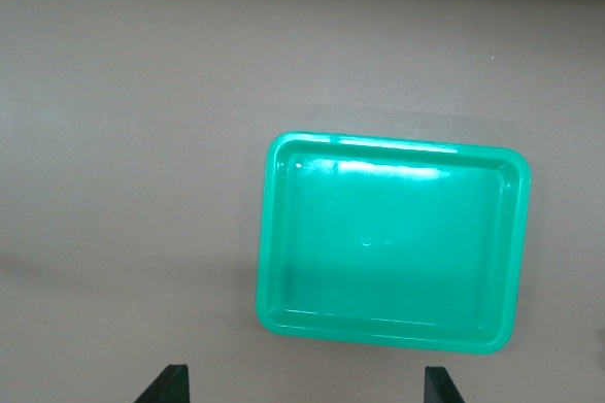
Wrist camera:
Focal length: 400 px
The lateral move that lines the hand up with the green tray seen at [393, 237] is 9.0 centimeters right.
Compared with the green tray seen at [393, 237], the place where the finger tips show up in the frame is lower.
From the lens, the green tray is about 53.4 centimeters away.
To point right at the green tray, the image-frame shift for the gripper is up.
